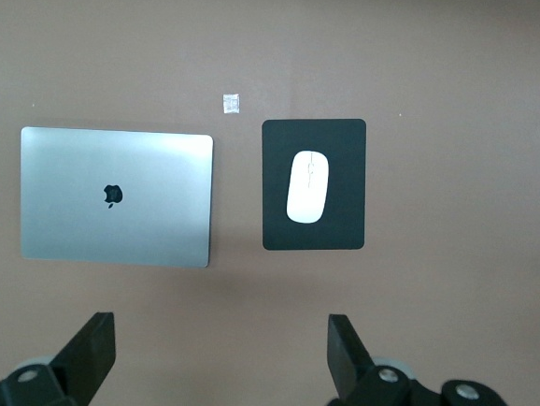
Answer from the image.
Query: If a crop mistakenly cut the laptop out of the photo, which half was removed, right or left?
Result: left
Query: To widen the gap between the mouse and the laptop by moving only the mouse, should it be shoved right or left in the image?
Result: right
